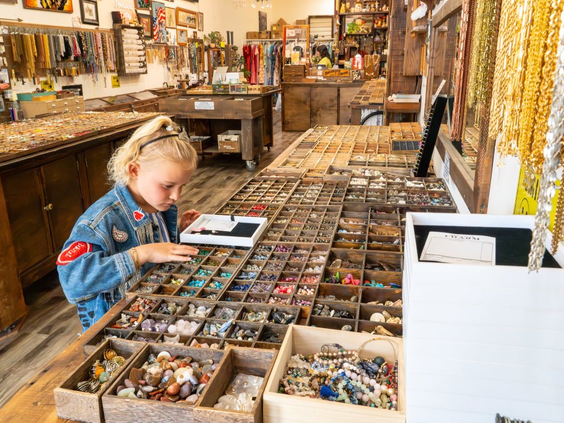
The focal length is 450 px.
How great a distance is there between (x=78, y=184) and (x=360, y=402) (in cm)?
360

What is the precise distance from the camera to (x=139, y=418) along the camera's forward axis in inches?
38.4

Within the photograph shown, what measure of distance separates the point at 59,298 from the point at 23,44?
4.30m

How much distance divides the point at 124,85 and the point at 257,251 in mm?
7985

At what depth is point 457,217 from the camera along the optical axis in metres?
1.05

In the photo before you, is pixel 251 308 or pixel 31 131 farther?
pixel 31 131

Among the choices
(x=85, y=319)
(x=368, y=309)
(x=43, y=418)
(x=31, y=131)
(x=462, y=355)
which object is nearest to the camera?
(x=462, y=355)

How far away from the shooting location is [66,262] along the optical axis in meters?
1.61

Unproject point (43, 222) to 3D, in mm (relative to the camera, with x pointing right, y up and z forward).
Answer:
(-1811, -80, 3441)

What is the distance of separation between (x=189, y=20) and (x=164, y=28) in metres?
1.42

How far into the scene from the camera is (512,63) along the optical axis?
883 mm

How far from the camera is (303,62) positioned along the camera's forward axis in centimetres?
1416

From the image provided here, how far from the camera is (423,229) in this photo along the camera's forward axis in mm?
1039

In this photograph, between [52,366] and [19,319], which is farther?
[19,319]

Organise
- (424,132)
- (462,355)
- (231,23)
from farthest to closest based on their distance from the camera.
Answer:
(231,23) > (424,132) > (462,355)

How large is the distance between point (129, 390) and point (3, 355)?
7.24 ft

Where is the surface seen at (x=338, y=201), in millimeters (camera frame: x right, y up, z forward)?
(307, 54, 2456)

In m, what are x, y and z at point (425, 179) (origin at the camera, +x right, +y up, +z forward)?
(0.89, 0.20, 2.80)

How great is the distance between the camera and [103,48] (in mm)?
7829

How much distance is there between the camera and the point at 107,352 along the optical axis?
1181 millimetres

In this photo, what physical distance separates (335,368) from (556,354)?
0.50 meters

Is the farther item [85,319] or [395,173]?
[395,173]

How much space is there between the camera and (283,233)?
6.59 feet
